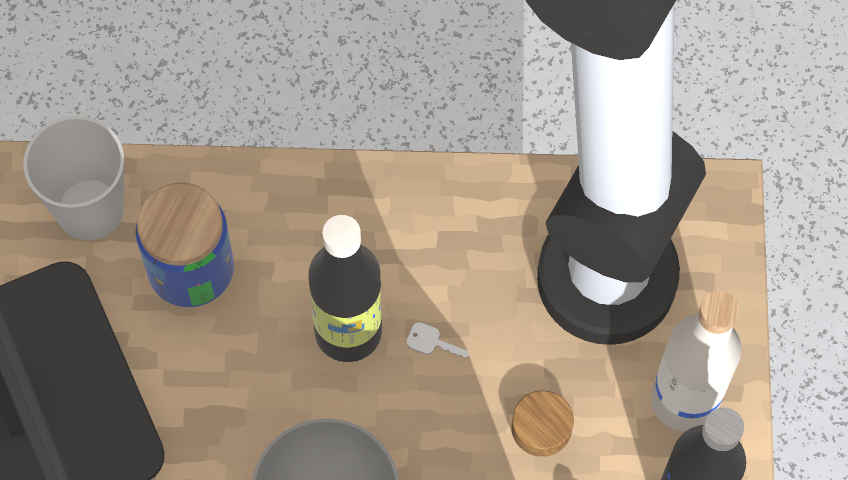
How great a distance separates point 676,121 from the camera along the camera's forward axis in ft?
9.910

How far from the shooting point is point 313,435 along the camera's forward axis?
1.899 metres

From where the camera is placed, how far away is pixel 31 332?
6.407 feet

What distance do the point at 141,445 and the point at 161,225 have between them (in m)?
0.194

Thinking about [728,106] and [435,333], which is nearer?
[435,333]

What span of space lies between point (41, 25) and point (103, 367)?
1222 mm

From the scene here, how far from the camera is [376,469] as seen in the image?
6.224 ft

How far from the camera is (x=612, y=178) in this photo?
1702mm

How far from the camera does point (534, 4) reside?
1.486 metres

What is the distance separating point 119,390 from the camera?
6.344ft

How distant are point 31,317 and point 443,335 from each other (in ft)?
1.196

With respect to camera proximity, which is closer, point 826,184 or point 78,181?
point 78,181

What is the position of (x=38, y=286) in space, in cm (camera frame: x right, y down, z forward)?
(-34.2, 4.1, 196.9)

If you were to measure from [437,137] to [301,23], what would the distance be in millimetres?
255

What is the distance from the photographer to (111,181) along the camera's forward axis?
200.0cm

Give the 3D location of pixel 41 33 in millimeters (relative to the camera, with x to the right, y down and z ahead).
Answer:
(-528, -285, 3062)

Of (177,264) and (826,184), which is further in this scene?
(826,184)
